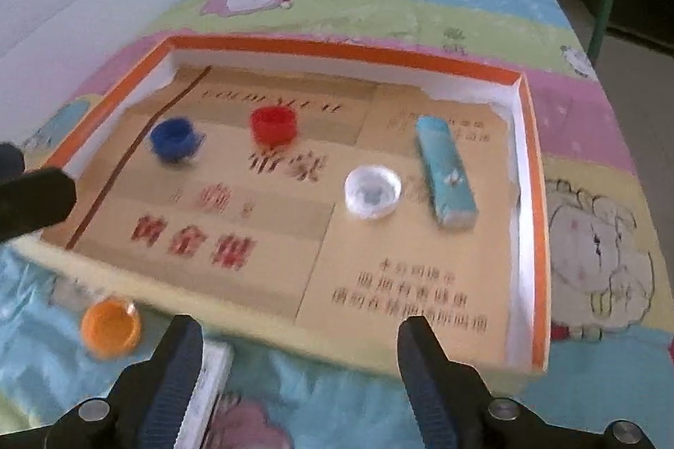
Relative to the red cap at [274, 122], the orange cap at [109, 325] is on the left in the image.
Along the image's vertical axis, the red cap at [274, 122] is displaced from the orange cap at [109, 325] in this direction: up.
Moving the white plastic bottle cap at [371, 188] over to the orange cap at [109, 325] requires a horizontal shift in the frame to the left.
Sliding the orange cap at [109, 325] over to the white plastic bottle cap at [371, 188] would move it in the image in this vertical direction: up.
